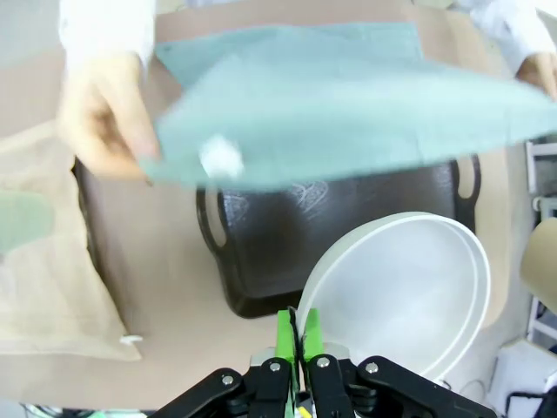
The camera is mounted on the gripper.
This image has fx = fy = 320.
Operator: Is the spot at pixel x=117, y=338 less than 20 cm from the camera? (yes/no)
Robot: No
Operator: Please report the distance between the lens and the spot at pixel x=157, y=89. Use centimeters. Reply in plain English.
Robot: Seen from the camera, the spot at pixel x=157, y=89 lies at a depth of 38 cm.
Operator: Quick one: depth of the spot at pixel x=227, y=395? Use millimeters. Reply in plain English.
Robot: From where the picture was taken, the spot at pixel x=227, y=395 is about 88 mm away.
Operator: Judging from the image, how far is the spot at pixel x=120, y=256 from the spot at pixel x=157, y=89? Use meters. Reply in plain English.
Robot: The distance separating the spot at pixel x=120, y=256 and the spot at pixel x=157, y=89 is roughly 0.23 m.
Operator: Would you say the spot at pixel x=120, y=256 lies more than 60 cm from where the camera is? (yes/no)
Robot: No
